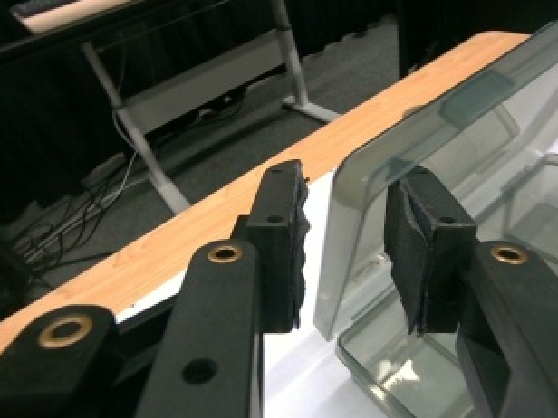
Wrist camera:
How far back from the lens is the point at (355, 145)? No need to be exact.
43 centimetres.

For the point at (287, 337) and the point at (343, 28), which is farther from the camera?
The point at (343, 28).

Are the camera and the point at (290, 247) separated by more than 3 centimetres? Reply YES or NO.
YES.

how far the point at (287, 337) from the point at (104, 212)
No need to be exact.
164 centimetres.

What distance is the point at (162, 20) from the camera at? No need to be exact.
177 centimetres.

